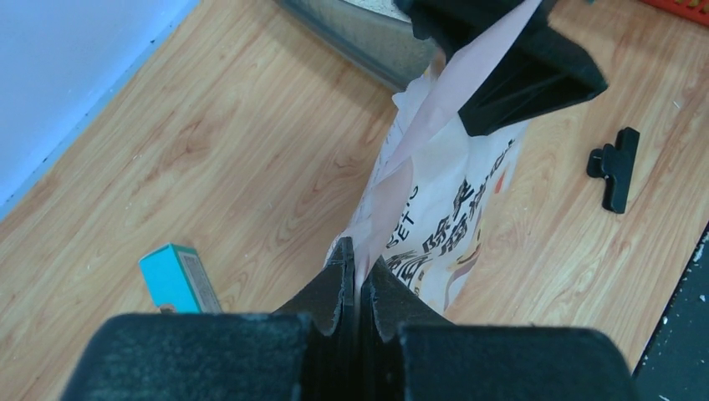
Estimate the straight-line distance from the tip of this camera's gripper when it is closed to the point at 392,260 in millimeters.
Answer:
27

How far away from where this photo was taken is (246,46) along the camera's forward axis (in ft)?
1.656

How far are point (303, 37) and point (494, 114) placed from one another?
40.1 cm

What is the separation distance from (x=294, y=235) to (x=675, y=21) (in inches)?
21.09

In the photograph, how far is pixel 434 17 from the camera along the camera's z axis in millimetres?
108

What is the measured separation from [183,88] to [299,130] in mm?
185

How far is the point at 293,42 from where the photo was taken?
0.498 meters

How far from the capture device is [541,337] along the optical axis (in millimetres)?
34

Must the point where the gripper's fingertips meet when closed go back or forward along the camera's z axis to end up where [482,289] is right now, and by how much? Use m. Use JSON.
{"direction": "forward", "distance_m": 0.232}

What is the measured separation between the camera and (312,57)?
19.20 inches

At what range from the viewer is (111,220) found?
17.84 inches

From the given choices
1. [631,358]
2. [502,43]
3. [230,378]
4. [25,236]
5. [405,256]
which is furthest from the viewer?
[25,236]

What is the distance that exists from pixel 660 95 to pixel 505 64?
407mm

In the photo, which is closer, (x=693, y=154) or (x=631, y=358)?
(x=631, y=358)

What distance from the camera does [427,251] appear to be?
0.195m

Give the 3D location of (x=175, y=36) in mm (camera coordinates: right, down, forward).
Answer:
(-271, -246, 525)

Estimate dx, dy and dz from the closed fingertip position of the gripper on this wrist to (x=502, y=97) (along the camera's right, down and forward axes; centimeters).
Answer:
(6.4, -6.5, 1.0)

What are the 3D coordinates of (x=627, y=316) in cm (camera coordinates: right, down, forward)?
(26.8, 11.3, 35.9)

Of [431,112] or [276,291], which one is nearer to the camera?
[431,112]

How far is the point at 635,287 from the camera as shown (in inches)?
14.37

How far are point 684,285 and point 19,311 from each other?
0.743 meters

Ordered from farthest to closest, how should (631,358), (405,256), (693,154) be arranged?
(693,154) > (631,358) > (405,256)

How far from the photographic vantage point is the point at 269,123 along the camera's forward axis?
467mm

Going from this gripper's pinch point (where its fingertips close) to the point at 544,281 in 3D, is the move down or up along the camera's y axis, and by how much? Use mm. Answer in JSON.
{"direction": "down", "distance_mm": 64}

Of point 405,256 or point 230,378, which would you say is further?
point 405,256

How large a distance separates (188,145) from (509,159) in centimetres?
39.8

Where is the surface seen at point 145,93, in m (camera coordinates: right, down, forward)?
(-0.302, -0.155, 0.502)
